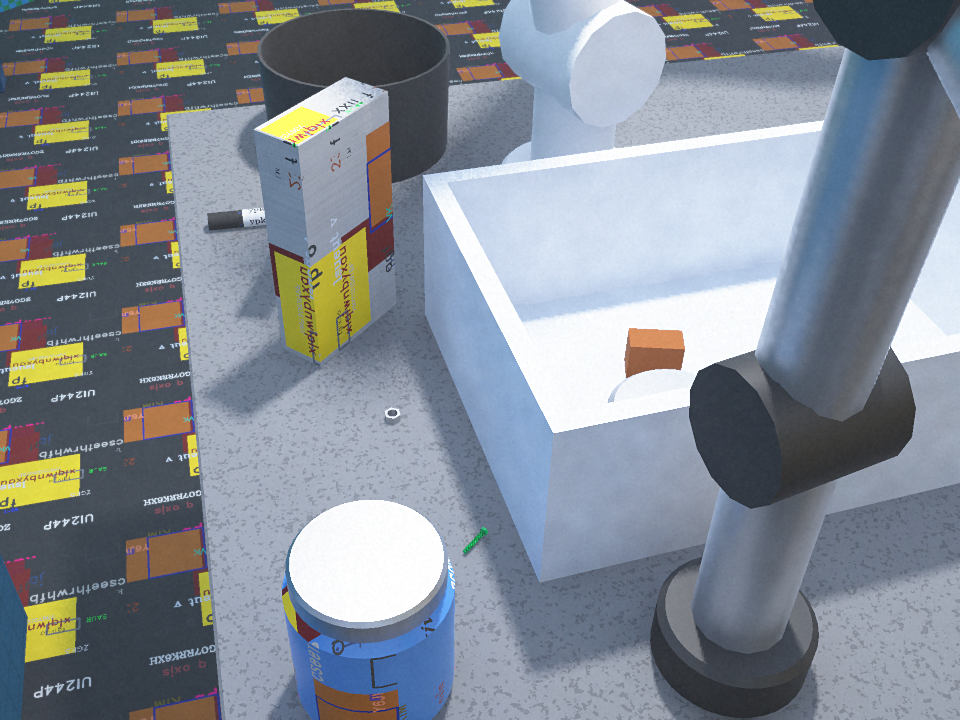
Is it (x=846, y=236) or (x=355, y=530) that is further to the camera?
(x=355, y=530)

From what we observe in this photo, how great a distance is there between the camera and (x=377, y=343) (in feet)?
2.500

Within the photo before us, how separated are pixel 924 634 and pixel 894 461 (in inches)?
4.10

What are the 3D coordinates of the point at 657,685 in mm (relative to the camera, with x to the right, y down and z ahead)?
(94, 172, 552)

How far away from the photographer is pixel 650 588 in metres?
0.600

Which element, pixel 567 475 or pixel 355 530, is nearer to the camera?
pixel 355 530

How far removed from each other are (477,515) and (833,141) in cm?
35.2

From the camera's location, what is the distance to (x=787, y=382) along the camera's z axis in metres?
0.416

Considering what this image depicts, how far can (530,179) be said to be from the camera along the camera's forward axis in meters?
0.724

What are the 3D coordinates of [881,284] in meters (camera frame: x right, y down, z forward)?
(0.144, -0.027, 0.374)

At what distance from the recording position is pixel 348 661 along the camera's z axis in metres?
0.472

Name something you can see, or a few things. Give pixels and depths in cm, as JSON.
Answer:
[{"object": "jar", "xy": [370, 613], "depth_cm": 46.4}, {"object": "block", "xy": [653, 350], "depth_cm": 71.6}]

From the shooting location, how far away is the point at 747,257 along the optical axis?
0.833 m

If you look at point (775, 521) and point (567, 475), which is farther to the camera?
point (567, 475)

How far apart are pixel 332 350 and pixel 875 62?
1.587 feet

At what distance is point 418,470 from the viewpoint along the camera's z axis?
2.186ft

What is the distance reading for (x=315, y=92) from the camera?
869 millimetres

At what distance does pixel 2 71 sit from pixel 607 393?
2.428m
